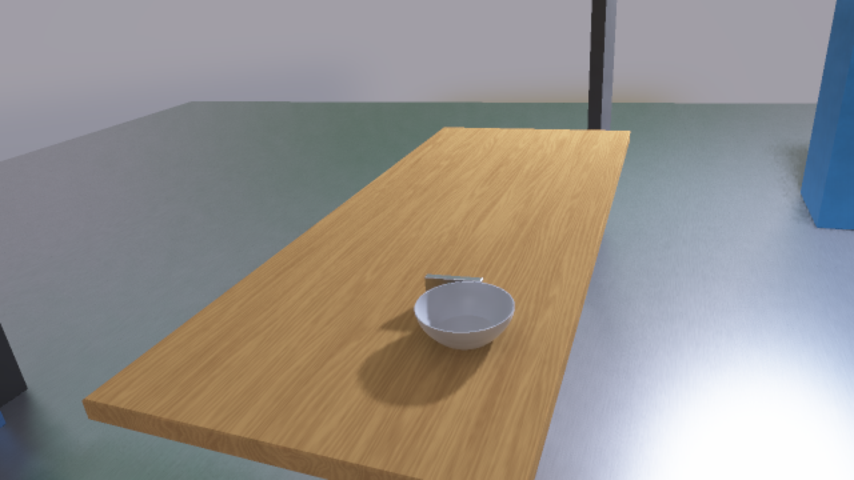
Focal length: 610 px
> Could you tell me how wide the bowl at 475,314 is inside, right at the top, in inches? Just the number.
4.7
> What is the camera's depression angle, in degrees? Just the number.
24
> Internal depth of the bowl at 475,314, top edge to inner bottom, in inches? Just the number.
1.5
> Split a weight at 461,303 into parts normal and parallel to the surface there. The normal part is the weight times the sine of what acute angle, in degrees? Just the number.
38
